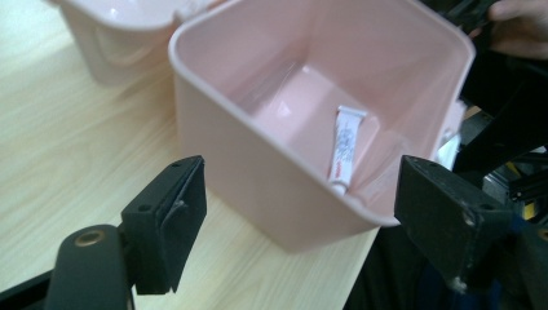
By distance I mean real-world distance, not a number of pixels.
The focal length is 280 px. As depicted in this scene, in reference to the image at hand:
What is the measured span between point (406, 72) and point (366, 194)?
13.7 cm

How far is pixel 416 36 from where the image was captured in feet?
0.871

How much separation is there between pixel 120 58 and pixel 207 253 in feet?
0.587

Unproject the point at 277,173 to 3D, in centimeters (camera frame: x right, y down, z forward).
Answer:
(0.2, 1.0, 15.7)

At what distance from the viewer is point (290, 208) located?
0.594 feet

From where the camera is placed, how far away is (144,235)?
0.065m

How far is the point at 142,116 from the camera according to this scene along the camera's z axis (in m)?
0.259

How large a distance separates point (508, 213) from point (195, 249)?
0.677ft

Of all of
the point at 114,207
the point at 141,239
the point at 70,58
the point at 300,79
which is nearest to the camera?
the point at 141,239

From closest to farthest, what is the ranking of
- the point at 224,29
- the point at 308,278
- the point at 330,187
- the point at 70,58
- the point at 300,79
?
1. the point at 330,187
2. the point at 224,29
3. the point at 308,278
4. the point at 70,58
5. the point at 300,79

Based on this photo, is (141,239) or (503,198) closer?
(141,239)

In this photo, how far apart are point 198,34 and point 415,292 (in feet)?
1.155

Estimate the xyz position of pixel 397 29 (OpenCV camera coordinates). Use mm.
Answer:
(120, -123, 271)

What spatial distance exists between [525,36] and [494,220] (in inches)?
16.51

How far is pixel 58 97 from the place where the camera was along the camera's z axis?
243 mm

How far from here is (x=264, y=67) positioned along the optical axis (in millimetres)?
317

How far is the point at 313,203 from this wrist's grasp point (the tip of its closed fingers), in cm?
5.0

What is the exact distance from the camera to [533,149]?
1.461 feet

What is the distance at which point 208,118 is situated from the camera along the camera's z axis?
158mm

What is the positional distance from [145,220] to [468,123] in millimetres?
1743

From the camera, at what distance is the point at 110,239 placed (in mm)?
62

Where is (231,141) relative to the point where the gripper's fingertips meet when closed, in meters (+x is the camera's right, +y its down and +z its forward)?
(-0.034, -0.015, 0.048)

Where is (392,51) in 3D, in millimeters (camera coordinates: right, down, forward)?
(122, -107, 287)

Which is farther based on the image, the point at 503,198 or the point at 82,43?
the point at 503,198

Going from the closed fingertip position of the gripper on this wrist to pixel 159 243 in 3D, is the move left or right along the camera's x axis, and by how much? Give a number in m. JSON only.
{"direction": "left", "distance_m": 0.036}

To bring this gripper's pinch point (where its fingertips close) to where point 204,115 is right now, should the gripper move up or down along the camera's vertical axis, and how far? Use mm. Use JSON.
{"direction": "up", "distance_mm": 30}
